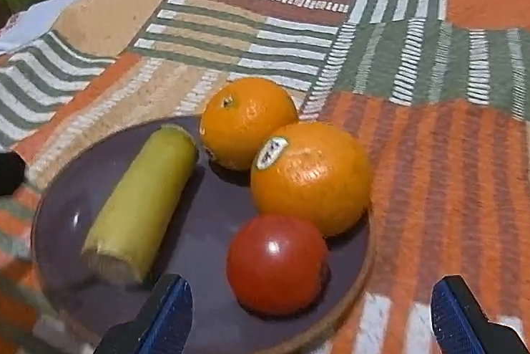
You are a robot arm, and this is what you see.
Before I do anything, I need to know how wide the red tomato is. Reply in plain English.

The width of the red tomato is 46 millimeters.

